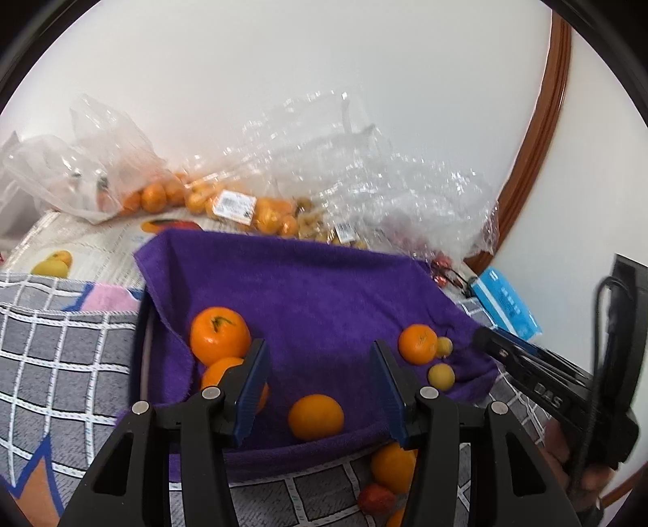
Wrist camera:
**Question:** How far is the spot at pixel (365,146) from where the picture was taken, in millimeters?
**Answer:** Roughly 362 mm.

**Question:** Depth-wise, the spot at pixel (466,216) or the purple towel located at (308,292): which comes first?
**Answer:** The purple towel located at (308,292).

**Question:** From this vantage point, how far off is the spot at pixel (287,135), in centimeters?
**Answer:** Roughly 30.0 cm.

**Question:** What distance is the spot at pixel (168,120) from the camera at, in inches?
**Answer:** Roughly 10.8 in.

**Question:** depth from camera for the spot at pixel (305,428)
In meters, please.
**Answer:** Roughly 0.126 m.

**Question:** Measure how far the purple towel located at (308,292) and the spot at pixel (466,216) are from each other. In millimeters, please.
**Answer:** Roughly 257 mm.

